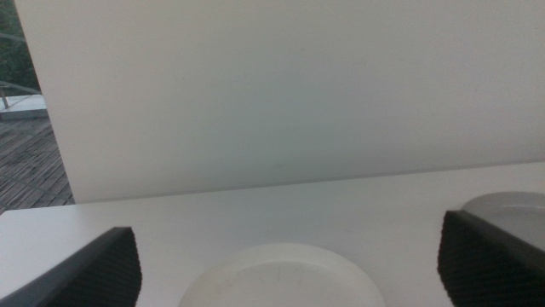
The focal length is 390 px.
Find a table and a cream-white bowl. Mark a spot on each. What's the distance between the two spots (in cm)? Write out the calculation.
Table: at (255, 217), depth: about 52.9 cm
Cream-white bowl: at (281, 277), depth: about 40.5 cm
Gap across the image: about 5.4 cm
Depth gap = 52.9 - 40.5 = 12.4 cm
Straight-line distance = sqrt(gap across the image^2 + depth gap^2) = sqrt(5.4^2 + 12.4^2) = 13.5 cm
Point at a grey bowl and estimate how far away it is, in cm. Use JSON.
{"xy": [511, 205], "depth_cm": 51.2}
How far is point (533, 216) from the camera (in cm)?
48.7
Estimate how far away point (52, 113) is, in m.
0.593
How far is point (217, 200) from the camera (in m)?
0.579
